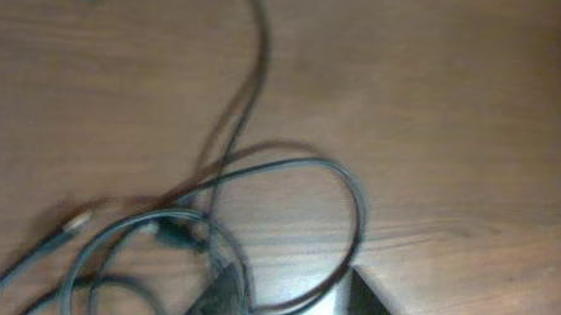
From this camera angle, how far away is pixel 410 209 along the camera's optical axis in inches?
16.83

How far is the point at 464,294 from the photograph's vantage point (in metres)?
0.461

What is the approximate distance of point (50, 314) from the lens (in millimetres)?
285

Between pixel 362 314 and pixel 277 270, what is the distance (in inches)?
11.33

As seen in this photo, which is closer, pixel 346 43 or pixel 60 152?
pixel 60 152

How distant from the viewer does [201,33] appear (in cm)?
33.0

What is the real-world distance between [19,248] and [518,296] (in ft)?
1.750

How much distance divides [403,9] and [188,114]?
0.850ft

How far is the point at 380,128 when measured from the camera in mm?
411

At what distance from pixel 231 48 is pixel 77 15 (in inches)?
4.49

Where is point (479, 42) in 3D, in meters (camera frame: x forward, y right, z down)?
(0.481, 0.242, -0.140)

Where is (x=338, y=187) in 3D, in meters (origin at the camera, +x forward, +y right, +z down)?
(0.387, 0.055, 0.028)

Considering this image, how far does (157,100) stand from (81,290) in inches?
5.67

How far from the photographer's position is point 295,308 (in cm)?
36.6

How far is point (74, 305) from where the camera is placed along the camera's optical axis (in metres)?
0.291

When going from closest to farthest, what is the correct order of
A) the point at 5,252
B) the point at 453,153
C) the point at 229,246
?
the point at 5,252, the point at 229,246, the point at 453,153

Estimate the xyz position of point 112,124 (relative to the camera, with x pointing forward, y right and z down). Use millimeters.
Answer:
(301, -121, -24)

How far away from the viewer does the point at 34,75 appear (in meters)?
0.280

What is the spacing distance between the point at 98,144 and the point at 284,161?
14.8cm

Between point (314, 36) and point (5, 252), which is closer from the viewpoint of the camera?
point (5, 252)

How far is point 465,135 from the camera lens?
1.529ft

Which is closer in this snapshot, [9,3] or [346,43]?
[9,3]

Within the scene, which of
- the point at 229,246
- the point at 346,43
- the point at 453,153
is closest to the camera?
the point at 229,246
